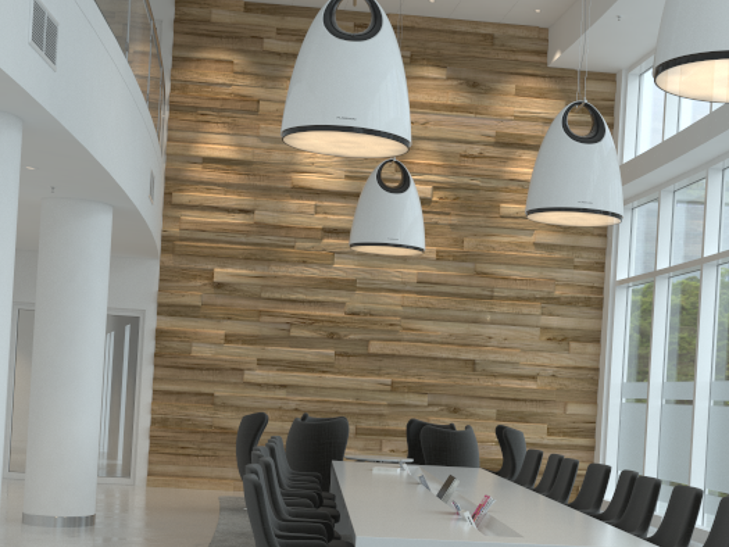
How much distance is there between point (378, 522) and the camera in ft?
20.9

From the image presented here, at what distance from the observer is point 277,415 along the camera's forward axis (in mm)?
16986

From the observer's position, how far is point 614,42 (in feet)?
52.7

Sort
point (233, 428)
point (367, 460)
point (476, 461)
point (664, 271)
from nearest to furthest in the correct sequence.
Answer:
point (476, 461)
point (367, 460)
point (664, 271)
point (233, 428)

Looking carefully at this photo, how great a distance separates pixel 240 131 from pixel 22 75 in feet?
32.0

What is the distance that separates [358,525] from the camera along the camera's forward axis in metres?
6.19

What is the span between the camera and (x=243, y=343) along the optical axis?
17.1 m

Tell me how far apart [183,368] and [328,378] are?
6.43 feet

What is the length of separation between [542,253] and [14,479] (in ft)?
25.7

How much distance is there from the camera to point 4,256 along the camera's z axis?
8335mm

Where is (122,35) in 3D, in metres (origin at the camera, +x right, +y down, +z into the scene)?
(-2.07, -2.04, 11.19)

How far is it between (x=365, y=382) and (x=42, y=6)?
32.0 ft

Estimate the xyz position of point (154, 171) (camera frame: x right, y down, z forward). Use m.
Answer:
(-2.32, -1.12, 14.24)

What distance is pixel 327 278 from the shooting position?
675 inches

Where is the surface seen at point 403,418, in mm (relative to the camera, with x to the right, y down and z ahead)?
(535, 2009, 16998)

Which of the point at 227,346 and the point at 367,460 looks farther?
the point at 227,346

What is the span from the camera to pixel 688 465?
1409 centimetres

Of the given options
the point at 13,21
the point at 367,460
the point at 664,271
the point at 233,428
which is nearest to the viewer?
the point at 13,21

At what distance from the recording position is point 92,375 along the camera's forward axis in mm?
11982

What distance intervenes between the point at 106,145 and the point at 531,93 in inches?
337

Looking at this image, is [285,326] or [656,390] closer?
[656,390]

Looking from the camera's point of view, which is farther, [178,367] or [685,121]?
[178,367]

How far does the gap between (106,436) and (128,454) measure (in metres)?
0.39
